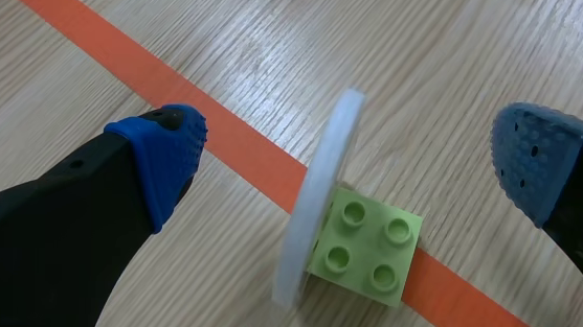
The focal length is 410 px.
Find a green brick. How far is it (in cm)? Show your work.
Location: (367, 238)
Edges: (351, 289), (383, 204)
Size in the image = sqrt((383 - 351)^2 + (289 - 204)^2) = 91 px
True size ≈ 3.2 cm
Distance from the camera = focal length * true size / size in the image = 410 * 3.2 / 91 = 14.4 cm
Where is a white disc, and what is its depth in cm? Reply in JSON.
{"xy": [316, 190], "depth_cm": 10.4}
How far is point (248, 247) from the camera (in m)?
0.17
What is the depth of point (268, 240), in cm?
17.1
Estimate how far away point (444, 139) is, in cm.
18.1
